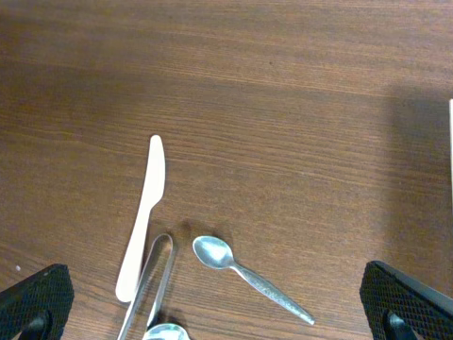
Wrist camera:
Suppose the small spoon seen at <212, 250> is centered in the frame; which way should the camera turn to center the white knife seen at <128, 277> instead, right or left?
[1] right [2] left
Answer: 2
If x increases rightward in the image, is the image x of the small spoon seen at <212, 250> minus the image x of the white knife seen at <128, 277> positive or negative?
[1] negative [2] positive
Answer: 2
